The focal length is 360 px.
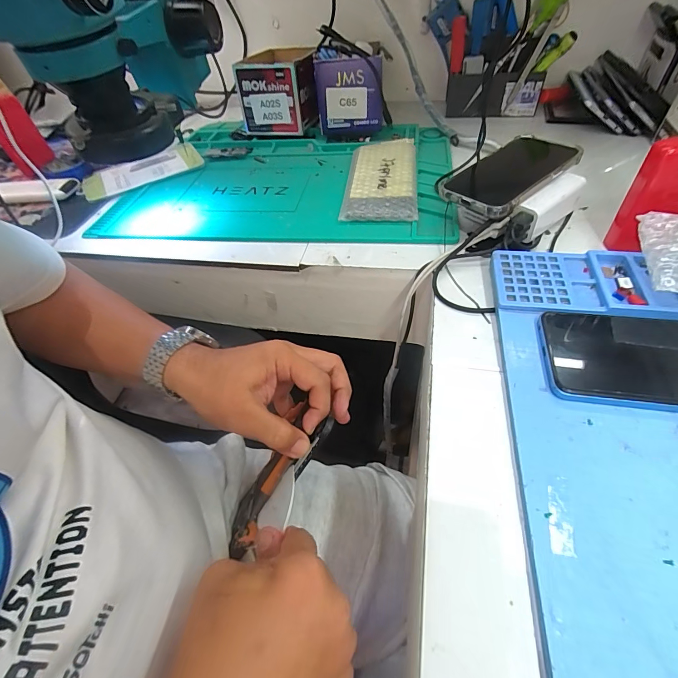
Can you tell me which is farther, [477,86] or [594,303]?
[477,86]

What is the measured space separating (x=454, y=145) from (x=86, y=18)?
44.5 centimetres

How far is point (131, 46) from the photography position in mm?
308

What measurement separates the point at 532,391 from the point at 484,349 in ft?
0.163

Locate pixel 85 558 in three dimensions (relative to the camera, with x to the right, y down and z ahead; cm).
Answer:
(-14.7, 12.7, 22.3)

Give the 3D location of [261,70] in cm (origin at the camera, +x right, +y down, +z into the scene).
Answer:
(-11.3, -39.5, 51.7)

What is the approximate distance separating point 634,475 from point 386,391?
284mm

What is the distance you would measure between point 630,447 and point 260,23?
83.2cm

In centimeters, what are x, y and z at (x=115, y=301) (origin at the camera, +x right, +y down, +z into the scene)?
(-21.4, -3.7, 35.5)

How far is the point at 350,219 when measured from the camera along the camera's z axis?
0.411m

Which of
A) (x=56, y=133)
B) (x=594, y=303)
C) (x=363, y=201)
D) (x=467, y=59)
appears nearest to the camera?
(x=594, y=303)

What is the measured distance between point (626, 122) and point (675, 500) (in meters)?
0.532

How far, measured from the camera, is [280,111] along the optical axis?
54.3 centimetres

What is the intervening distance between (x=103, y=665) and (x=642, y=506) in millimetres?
313

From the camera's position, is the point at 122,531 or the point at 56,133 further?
the point at 56,133

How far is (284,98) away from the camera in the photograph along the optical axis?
0.529 metres

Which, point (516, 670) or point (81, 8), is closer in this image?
point (516, 670)

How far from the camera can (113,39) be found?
303 mm

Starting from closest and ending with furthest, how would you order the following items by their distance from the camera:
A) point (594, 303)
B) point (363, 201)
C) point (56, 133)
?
point (594, 303), point (363, 201), point (56, 133)

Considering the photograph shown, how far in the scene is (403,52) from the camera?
531 millimetres

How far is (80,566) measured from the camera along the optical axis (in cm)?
21.9

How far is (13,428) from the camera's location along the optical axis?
0.221 meters

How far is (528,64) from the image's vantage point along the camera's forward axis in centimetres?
50.9
